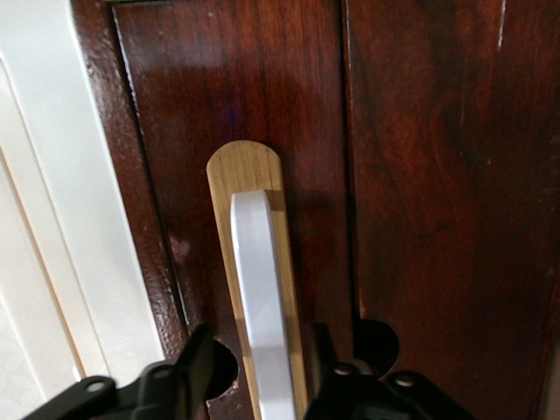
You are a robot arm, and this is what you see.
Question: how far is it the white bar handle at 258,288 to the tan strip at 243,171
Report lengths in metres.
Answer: The distance is about 0.046 m.

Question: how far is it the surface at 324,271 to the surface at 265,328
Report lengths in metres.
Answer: The distance is about 0.041 m.

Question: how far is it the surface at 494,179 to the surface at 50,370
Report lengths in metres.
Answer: The distance is about 0.225 m.

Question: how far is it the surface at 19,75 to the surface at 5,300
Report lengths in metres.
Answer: The distance is about 0.098 m.

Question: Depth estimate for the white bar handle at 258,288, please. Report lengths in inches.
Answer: The depth is 4.7 in.

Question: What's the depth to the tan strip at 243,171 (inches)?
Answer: Approximately 5.3 in.

